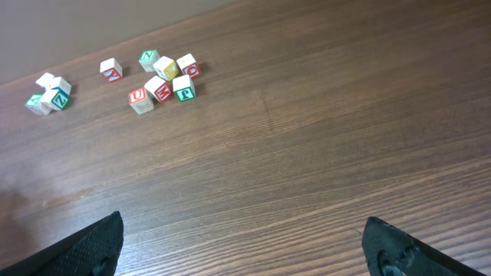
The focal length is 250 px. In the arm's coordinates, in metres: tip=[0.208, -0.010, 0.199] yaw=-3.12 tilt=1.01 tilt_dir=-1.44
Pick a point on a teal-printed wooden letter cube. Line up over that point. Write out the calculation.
Teal-printed wooden letter cube: at (182, 84)
Going straight down, the gripper lands at: (279, 272)
Error right in the picture ≈ -0.139 m
Error up in the picture ≈ 0.278 m
Picture right, in the arm's axes = (cos(yaw), sin(yaw)) = (cos(-3.12), sin(-3.12)) = (-1.000, -0.022)
Picture up, in the arm's axes = (-sin(yaw), cos(yaw)) = (0.022, -1.000)
Move = error right · picture right + error up · picture up = -0.139 · (-1.000, -0.022) + 0.278 · (0.022, -1.000) = (0.145, -0.275) m
New position = tip + move = (0.208, -0.010) + (0.145, -0.275) = (0.353, -0.285) m
Length of the move = √(0.145² + (-0.275)²) = 0.311 m
Lined up already (within 0.02 m)? 0.311 ≥ 0.02, so no
